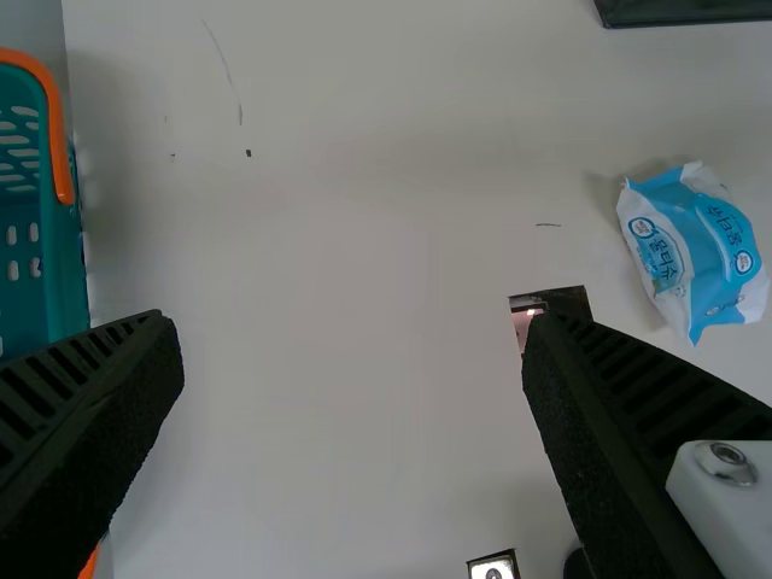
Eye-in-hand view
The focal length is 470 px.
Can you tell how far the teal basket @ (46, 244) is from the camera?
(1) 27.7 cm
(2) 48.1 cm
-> 1
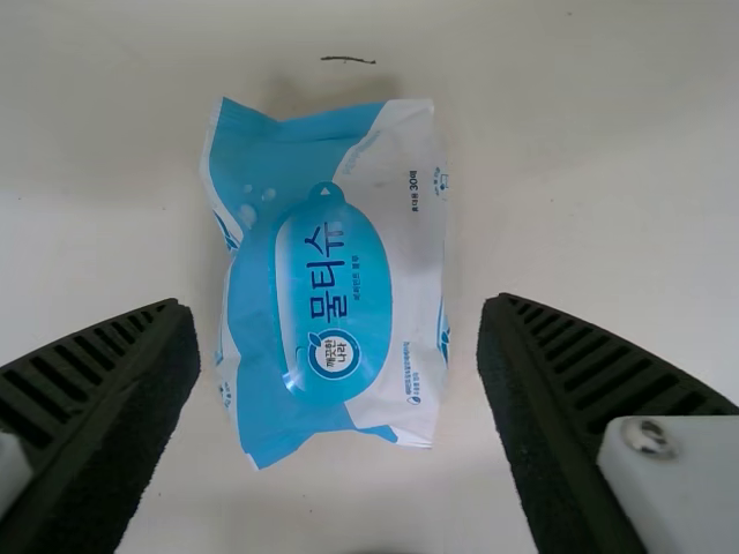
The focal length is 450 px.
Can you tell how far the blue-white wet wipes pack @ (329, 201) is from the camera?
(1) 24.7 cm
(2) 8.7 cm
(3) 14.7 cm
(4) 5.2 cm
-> 3
